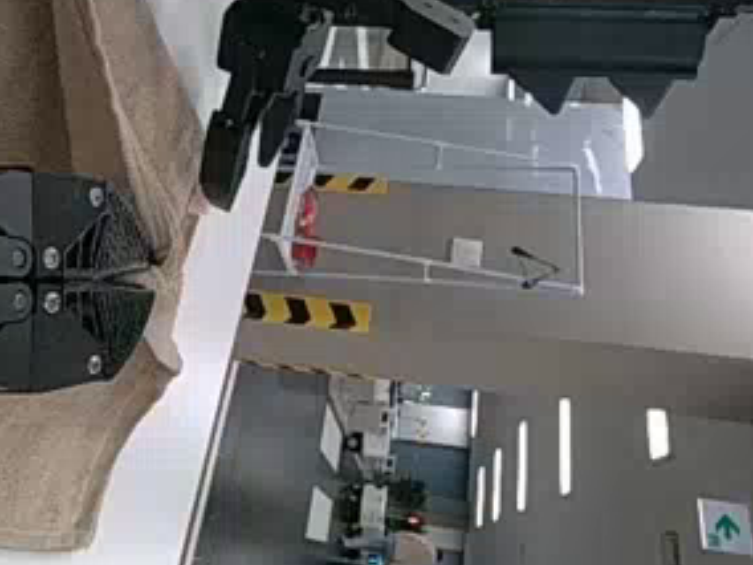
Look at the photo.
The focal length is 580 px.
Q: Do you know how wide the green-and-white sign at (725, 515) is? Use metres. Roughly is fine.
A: 0.22 metres
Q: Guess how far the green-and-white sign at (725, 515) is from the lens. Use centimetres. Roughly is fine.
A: 270 centimetres
